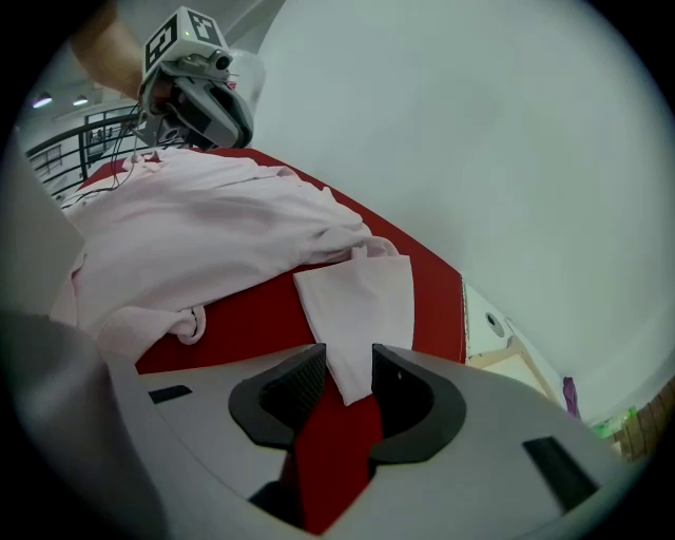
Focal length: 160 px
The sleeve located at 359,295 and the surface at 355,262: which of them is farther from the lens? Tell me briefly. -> I think the surface at 355,262.
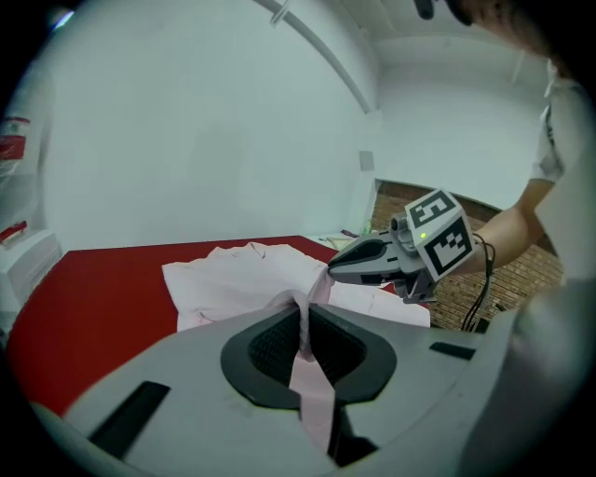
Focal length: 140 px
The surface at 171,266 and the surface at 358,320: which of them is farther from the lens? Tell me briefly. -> I think the surface at 171,266.
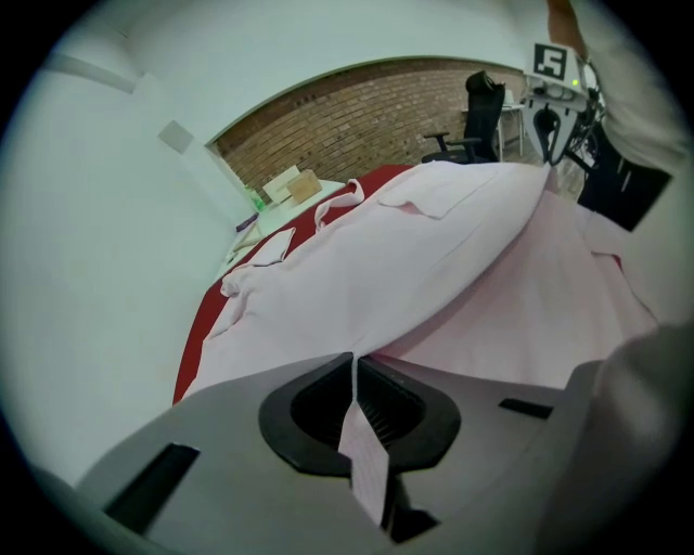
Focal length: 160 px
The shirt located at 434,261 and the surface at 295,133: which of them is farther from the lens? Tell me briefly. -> I think the surface at 295,133.
